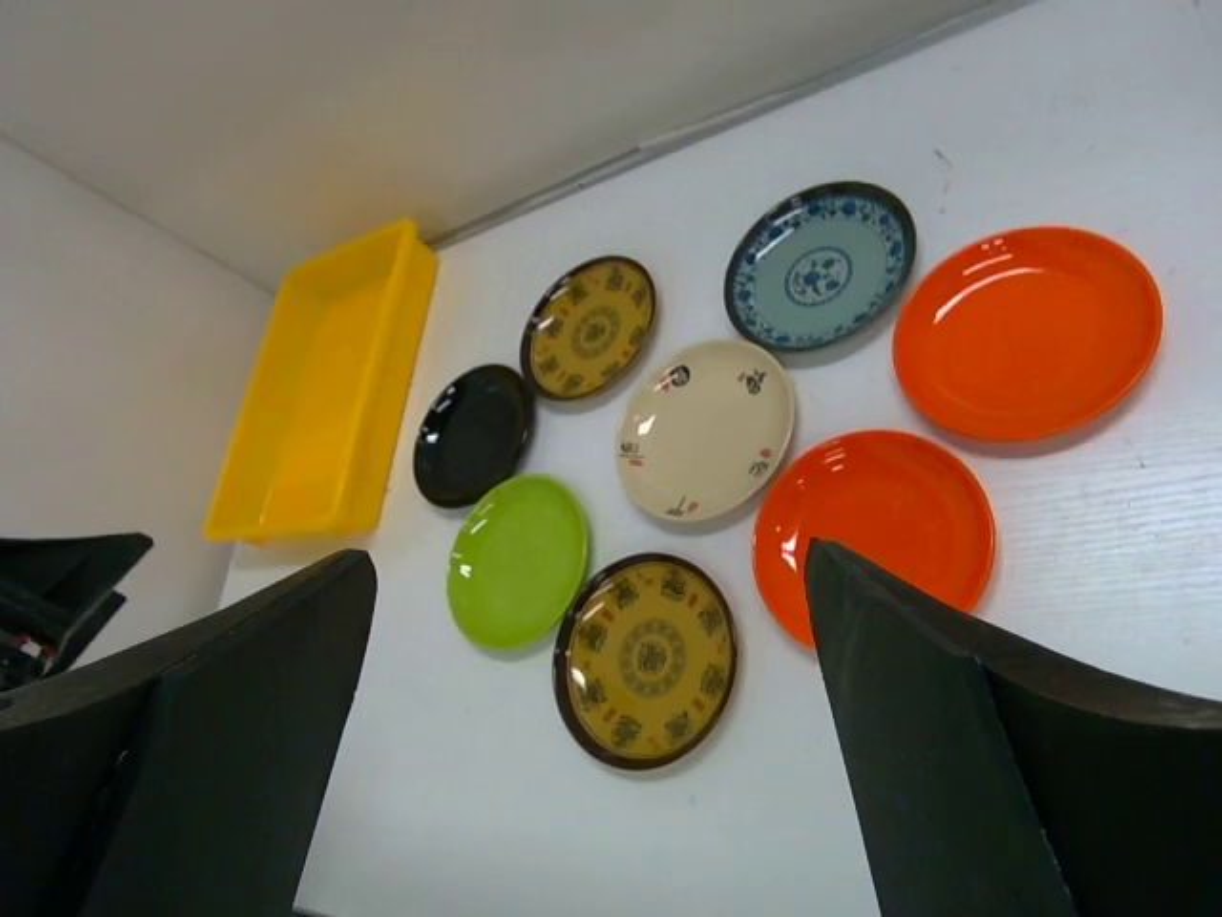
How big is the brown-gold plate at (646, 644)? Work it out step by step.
True size ~ 14.9 cm
Opposite edges: (645, 554), (645, 768)
Size in the image = 768 - 554 = 214 px
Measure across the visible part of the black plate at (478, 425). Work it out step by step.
True size ~ 14.8 cm
Opposite edges: (438, 505), (508, 367)
Size in the image = sqrt((508 - 438)**2 + (505 - 367)**2) = 155 px
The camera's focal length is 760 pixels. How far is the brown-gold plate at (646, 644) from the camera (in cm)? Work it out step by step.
Depth = focal length * true size / size in the image = 760 * 14.9 / 214 = 52.9 cm
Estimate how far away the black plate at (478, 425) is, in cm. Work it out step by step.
Depth = focal length * true size / size in the image = 760 * 14.8 / 155 = 72.6 cm
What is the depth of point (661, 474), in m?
0.592
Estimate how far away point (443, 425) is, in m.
0.763
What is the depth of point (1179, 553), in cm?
39.1
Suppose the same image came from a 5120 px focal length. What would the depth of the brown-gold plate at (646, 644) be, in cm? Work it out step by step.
Depth = focal length * true size / size in the image = 5120 * 14.9 / 214 = 356.5 cm
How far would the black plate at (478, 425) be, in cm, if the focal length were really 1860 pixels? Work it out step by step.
Depth = focal length * true size / size in the image = 1860 * 14.8 / 155 = 177.6 cm
